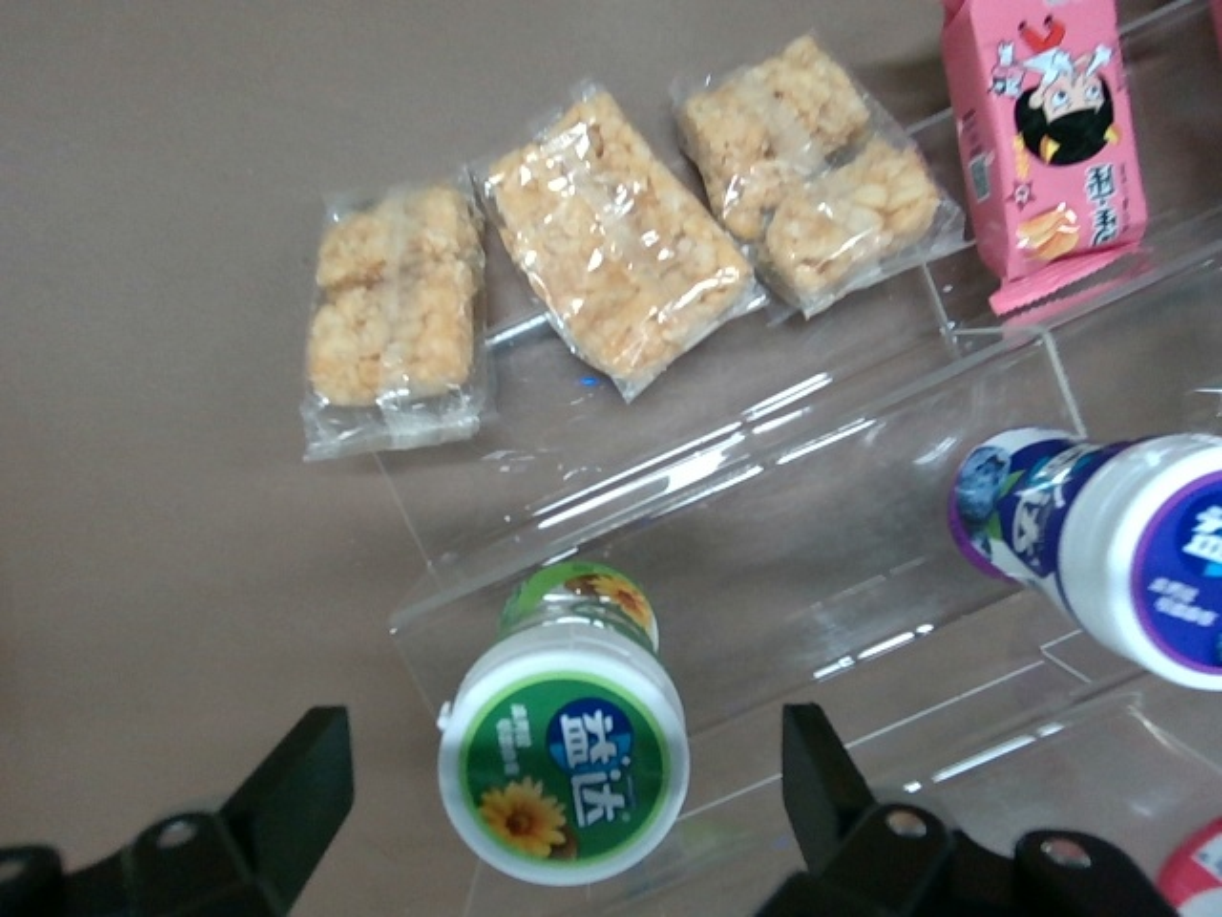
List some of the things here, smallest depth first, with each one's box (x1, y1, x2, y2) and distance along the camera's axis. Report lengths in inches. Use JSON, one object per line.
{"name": "green lid white bottle", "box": [439, 562, 689, 886], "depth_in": 6.1}
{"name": "purple lid white bottle", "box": [949, 428, 1222, 690], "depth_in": 6.1}
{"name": "pink snack package", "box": [941, 0, 1148, 315], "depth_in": 9.6}
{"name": "clear plastic tray", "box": [386, 0, 1222, 917], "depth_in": 12.7}

